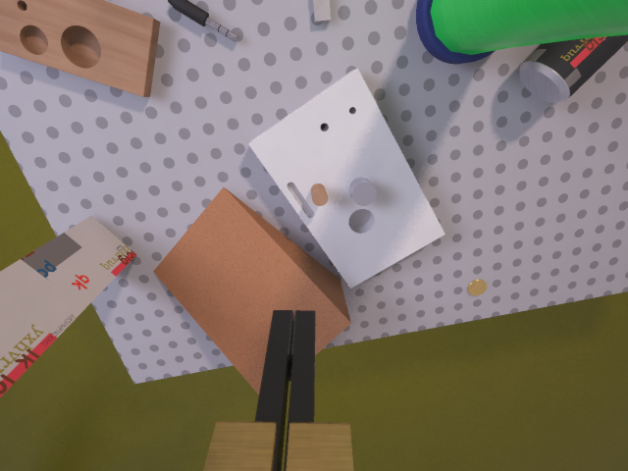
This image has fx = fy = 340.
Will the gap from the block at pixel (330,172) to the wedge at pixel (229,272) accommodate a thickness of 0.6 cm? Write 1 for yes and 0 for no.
1
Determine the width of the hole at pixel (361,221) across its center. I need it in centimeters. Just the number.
2.8
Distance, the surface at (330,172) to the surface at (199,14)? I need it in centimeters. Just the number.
17.8
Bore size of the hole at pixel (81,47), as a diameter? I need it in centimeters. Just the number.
3.3
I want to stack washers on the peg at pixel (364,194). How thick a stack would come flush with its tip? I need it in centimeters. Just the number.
2.1
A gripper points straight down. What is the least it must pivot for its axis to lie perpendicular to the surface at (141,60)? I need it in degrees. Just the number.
0
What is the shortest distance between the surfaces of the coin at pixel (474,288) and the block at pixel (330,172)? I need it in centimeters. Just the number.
9.7
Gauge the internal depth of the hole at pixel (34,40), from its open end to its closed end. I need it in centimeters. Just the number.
0.8
